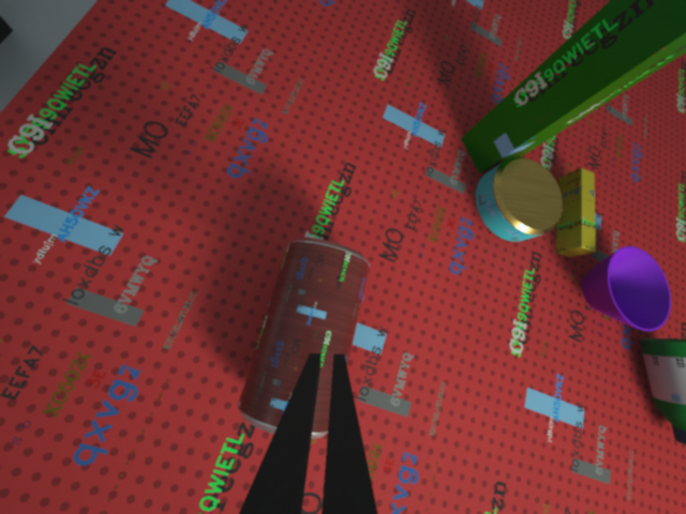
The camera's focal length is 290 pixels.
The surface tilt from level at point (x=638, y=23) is 90 degrees.
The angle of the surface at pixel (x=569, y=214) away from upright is 0 degrees.
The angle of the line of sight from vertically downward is 19 degrees.
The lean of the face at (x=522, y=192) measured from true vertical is 90 degrees.
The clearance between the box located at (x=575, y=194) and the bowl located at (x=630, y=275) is 1 cm.
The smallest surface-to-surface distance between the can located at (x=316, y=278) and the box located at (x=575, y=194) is 24 cm.
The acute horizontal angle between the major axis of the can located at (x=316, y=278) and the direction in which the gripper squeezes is 76 degrees.
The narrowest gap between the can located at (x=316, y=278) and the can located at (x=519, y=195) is 15 cm.
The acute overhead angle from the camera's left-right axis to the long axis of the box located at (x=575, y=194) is 78 degrees.
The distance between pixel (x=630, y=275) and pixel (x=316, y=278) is 37 cm.
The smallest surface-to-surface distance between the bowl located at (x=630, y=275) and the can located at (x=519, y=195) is 6 cm.
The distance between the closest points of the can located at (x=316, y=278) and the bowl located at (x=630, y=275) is 25 cm.
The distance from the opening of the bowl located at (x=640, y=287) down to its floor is 4 cm.
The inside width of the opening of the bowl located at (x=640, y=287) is 8 cm.
